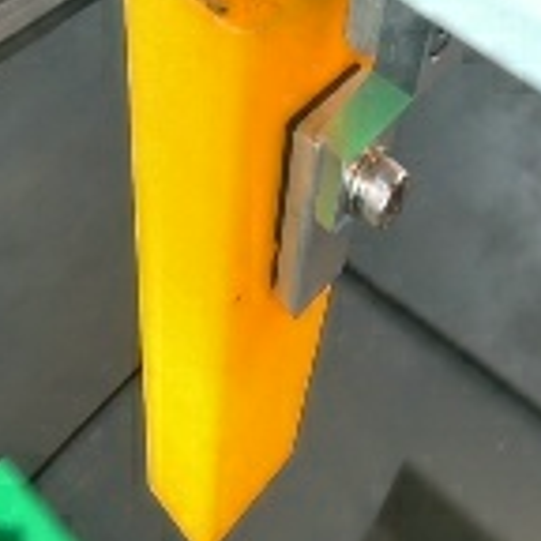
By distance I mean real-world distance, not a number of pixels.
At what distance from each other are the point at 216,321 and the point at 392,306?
0.42 meters

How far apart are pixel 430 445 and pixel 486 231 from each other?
0.472 ft

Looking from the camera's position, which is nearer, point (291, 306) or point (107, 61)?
point (291, 306)

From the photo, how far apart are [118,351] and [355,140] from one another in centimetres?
39.3

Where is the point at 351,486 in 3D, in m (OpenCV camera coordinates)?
(0.061, 0.123, 0.444)

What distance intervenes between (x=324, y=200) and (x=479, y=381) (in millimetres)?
423

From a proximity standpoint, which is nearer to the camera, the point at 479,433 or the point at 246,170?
the point at 246,170

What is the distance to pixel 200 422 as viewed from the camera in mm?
169

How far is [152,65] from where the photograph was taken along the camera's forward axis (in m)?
0.12

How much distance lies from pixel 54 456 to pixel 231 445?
31.1 cm

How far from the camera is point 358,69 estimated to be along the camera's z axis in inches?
5.05

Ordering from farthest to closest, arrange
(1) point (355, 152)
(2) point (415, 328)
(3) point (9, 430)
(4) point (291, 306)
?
1. (2) point (415, 328)
2. (3) point (9, 430)
3. (4) point (291, 306)
4. (1) point (355, 152)

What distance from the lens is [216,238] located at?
0.13 m

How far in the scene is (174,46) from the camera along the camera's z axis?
11.1 centimetres

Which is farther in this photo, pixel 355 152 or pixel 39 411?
pixel 39 411

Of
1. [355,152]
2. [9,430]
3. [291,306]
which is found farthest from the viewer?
[9,430]

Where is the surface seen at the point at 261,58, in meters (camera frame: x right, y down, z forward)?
(-0.002, -0.028, 0.105)

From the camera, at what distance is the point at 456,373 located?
508 millimetres

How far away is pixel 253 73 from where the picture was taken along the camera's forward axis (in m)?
0.11

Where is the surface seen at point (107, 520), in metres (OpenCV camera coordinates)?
(-0.120, 0.138, 0.415)

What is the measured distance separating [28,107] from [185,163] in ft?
1.21

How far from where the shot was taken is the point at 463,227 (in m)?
0.52

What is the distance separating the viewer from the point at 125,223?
0.49m
